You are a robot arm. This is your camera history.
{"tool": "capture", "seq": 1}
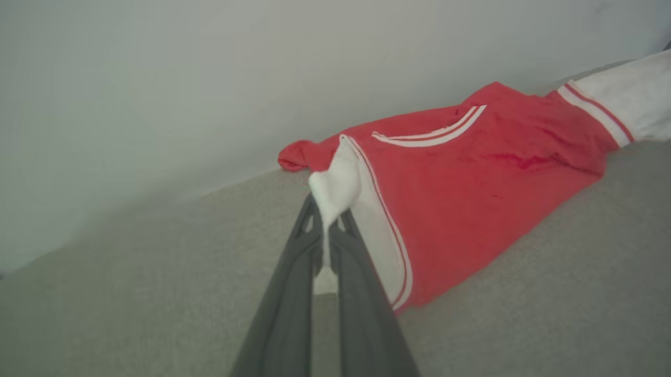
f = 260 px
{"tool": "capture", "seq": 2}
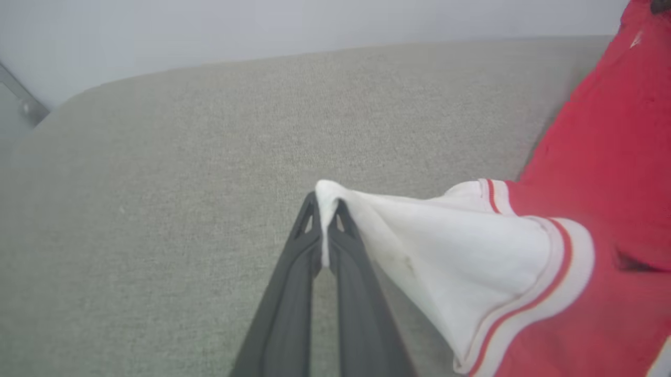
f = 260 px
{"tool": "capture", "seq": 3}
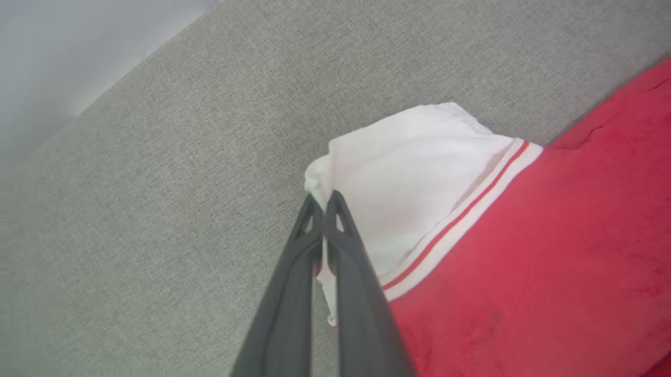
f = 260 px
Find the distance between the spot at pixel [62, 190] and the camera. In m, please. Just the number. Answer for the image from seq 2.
0.212
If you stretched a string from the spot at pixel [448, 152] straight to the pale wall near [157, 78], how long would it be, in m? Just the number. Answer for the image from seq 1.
0.386
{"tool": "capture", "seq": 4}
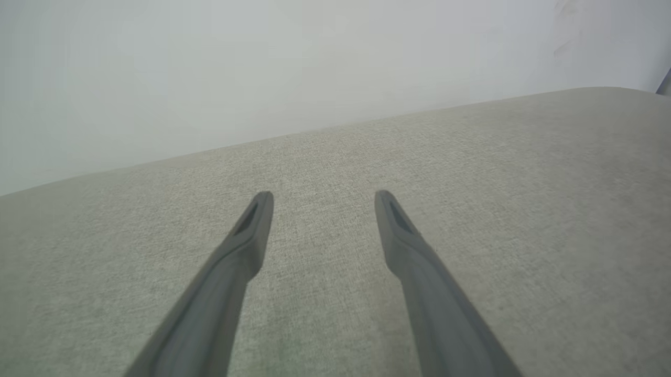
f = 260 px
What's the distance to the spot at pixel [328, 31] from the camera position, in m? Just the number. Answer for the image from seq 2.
0.529
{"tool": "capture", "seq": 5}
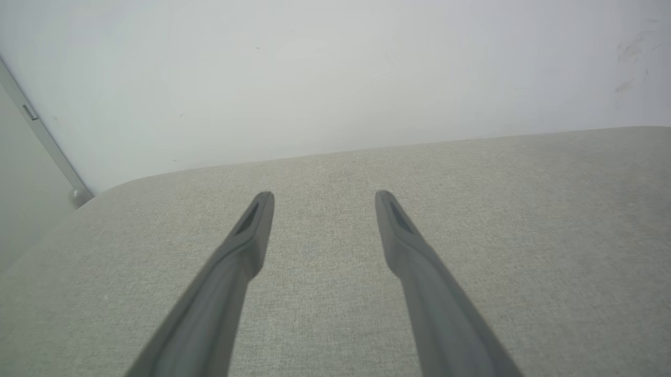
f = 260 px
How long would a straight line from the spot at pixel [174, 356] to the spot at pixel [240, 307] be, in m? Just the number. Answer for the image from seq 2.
0.042
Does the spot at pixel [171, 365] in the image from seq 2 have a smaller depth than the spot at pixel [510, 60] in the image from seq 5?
yes
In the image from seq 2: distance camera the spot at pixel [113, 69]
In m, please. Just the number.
0.538
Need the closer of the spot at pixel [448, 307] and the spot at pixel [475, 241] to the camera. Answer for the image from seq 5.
spot at pixel [448, 307]
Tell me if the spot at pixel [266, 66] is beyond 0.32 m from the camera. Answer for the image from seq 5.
yes
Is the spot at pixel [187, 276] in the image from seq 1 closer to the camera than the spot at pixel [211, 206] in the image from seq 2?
no
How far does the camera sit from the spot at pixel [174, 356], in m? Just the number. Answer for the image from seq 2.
0.136
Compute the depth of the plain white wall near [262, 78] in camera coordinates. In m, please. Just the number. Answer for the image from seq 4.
0.459
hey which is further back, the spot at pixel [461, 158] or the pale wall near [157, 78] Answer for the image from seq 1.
pale wall near [157, 78]
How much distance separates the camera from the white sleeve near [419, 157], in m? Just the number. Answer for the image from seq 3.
0.163
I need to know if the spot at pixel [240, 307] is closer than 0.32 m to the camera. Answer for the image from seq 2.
yes
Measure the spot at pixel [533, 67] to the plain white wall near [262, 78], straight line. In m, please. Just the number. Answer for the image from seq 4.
0.619
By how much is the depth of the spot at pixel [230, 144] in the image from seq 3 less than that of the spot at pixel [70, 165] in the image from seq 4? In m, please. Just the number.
0.282
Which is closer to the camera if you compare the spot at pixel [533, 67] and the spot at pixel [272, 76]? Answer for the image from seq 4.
spot at pixel [272, 76]
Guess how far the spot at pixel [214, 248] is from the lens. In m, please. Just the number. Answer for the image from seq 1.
0.243
